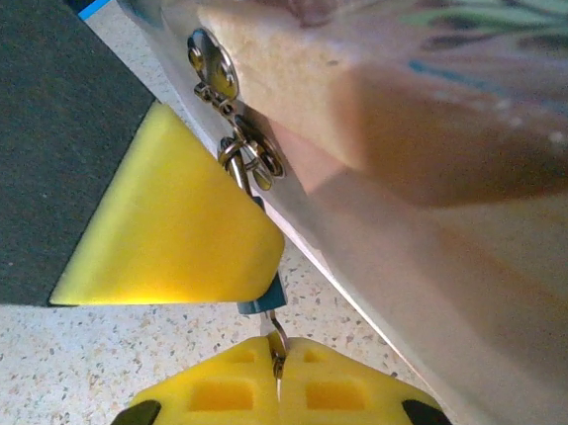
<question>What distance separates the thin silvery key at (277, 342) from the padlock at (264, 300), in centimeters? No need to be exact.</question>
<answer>Best guess: 1 centimeter.</answer>
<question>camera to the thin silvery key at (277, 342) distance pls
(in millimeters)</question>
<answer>Around 86 millimeters.</answer>
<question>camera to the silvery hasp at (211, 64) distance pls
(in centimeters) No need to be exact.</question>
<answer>Roughly 8 centimeters from the viewpoint.</answer>
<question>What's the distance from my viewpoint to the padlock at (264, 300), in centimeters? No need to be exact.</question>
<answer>Estimated at 8 centimeters.</answer>
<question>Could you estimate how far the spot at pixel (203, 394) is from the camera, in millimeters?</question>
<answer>The camera is 70 millimeters from the spot at pixel (203, 394).</answer>
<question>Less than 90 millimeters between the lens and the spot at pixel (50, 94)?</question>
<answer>yes</answer>
